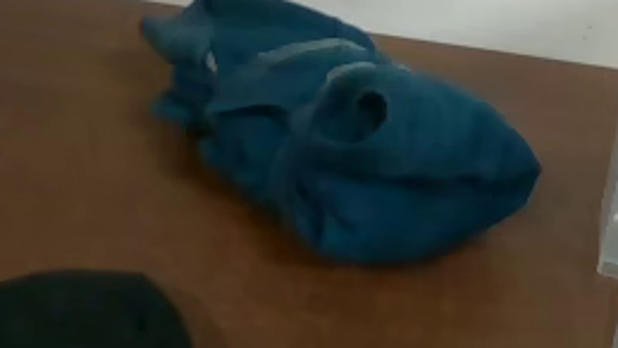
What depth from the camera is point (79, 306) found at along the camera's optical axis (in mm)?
308

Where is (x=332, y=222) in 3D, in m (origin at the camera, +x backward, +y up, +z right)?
(-0.370, -0.023, 0.013)

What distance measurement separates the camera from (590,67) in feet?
1.975

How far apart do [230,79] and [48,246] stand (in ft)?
0.401

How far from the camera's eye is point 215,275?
0.377 m

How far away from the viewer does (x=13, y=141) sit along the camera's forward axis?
46.5 cm

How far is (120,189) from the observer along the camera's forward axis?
431 mm

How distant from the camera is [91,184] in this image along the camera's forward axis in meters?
0.435

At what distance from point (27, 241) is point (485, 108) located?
0.743 ft

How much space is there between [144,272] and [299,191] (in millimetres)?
79

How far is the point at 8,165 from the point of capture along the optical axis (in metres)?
0.444

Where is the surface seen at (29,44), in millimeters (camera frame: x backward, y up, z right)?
(-572, 90, -187)

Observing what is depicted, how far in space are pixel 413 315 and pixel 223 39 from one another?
0.201m

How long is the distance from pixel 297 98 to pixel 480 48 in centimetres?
27.7

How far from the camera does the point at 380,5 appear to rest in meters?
0.617

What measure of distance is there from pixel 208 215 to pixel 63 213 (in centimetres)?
6.9

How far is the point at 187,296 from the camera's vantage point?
363 mm

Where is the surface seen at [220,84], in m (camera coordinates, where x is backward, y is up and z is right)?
(-0.433, 0.049, -0.045)
